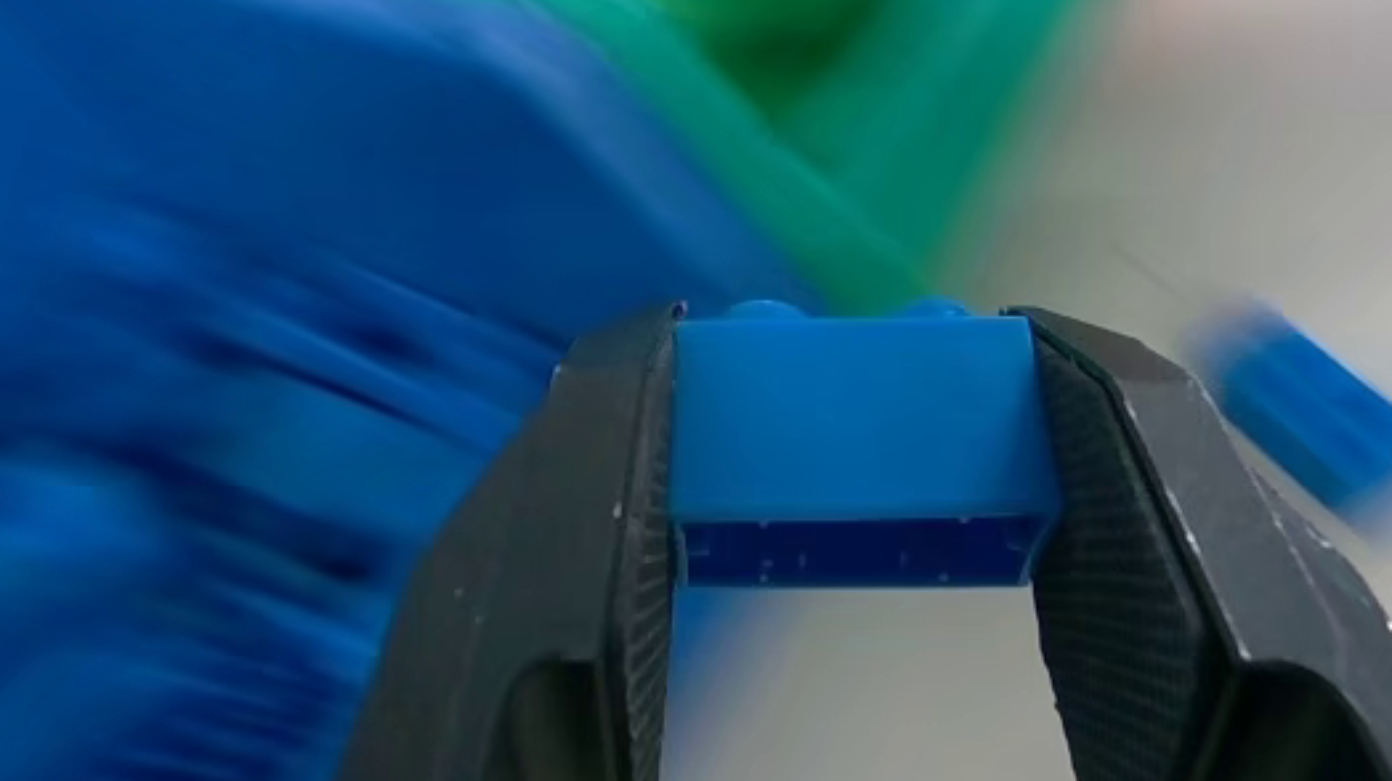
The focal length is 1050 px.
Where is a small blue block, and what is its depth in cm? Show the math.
Position in the image: (854, 452)
Edges: (864, 320), (864, 585)
Span in the image = 585 - 320 = 265 px
Physical span: about 2.3 cm
Depth = focal length * physical span / span in the image = 1050 * 2.3 / 265 = 9.1 cm
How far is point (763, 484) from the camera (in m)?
0.085
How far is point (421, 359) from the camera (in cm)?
17.2
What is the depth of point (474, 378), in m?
0.166
